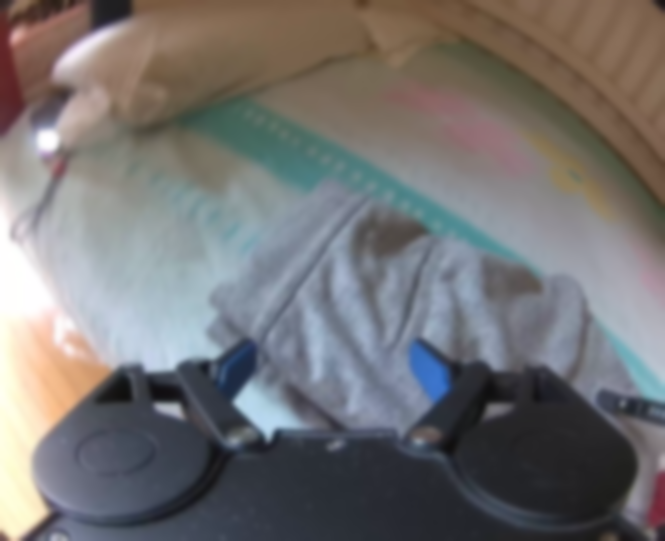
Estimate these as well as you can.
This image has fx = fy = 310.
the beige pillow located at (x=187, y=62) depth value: 27 cm
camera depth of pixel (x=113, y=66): 22 cm
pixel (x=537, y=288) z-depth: 26 cm
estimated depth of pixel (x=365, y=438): 6 cm
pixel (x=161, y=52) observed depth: 24 cm
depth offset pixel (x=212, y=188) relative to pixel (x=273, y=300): 9 cm
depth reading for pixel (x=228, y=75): 33 cm
